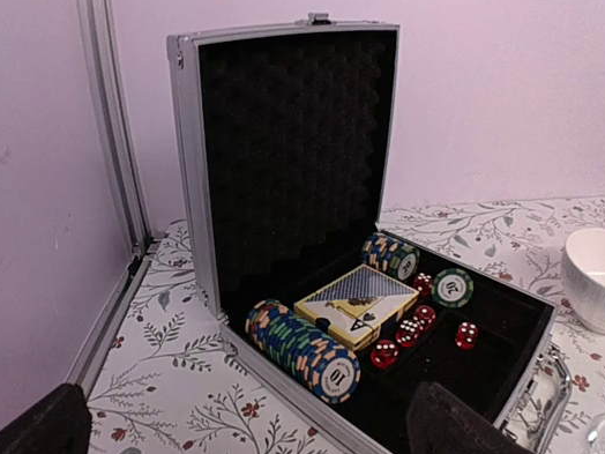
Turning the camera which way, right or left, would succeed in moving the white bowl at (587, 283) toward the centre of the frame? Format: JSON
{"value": "right"}
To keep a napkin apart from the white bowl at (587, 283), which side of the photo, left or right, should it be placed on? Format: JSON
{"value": "left"}
